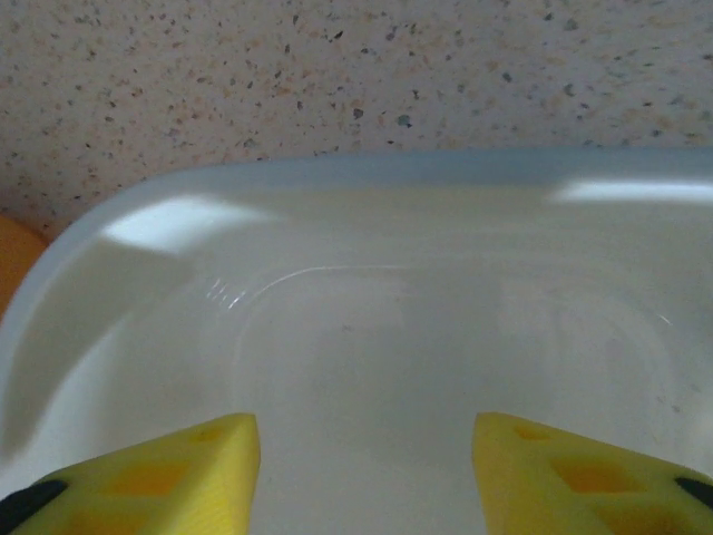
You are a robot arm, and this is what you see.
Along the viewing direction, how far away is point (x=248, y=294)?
Somewhere near 136 millimetres.
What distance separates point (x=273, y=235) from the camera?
128 millimetres.
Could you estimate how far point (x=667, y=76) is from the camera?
It's about 115 millimetres away.
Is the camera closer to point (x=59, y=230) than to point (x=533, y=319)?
No
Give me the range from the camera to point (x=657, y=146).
That's 115 millimetres.
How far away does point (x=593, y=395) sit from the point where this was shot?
Its depth is about 116 millimetres.
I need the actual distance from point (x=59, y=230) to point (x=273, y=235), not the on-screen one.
About 87 millimetres, straight-line.
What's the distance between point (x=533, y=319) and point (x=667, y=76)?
roughly 74 millimetres
